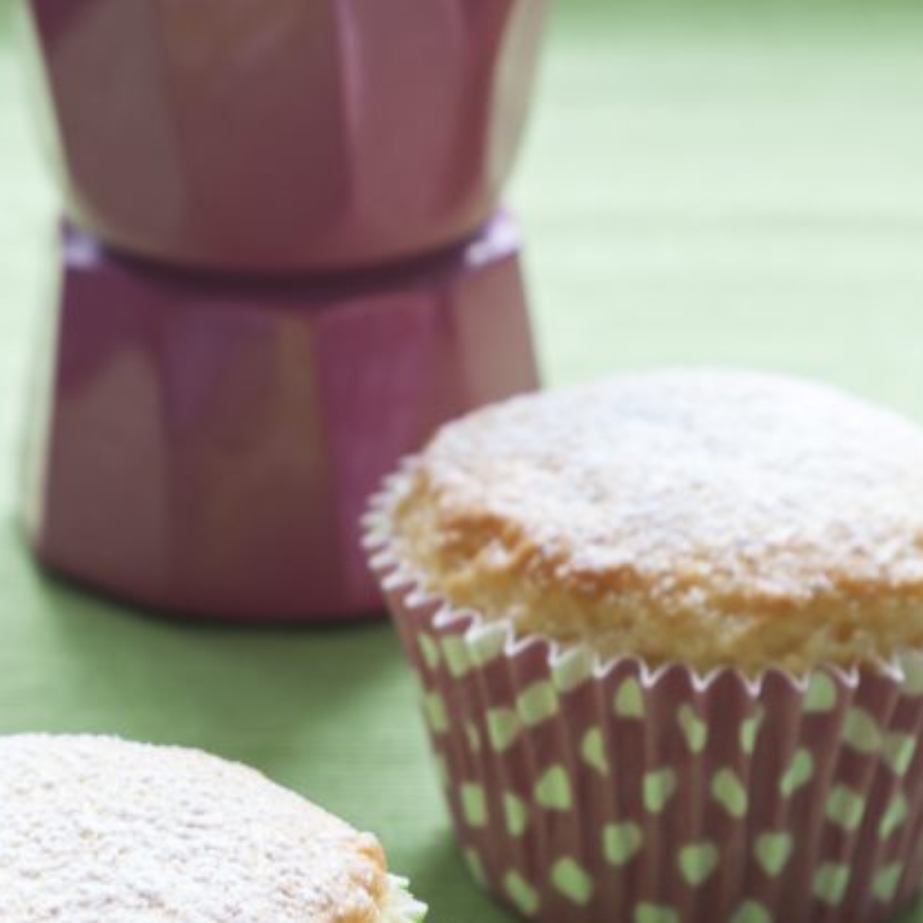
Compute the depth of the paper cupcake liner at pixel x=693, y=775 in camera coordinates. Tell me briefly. Somewhere near 15.2 in.
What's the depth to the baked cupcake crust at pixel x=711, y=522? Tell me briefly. 15.3 in or so.
